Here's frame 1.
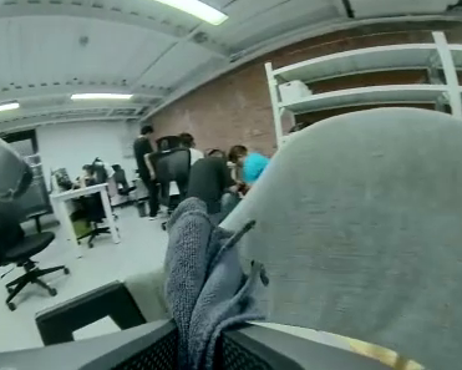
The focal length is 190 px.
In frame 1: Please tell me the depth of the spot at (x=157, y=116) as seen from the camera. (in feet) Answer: 16.3
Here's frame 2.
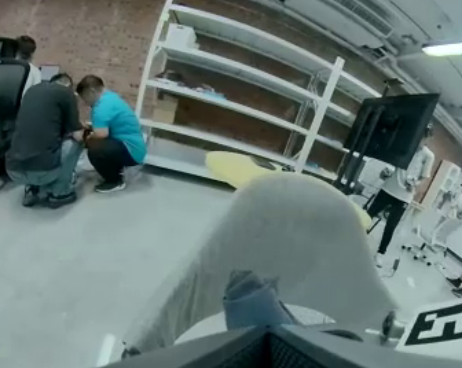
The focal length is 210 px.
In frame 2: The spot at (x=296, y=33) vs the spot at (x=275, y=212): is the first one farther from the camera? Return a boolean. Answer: True
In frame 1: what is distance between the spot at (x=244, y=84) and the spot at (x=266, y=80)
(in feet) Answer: 1.3
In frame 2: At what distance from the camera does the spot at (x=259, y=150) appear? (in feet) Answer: 8.3
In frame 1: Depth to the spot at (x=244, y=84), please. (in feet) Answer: 10.9
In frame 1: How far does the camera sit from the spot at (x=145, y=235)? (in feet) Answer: 7.4
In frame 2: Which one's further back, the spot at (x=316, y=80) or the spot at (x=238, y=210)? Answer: spot at (x=316, y=80)
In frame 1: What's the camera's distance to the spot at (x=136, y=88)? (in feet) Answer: 12.8
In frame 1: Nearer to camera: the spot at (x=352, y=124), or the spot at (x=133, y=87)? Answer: spot at (x=352, y=124)
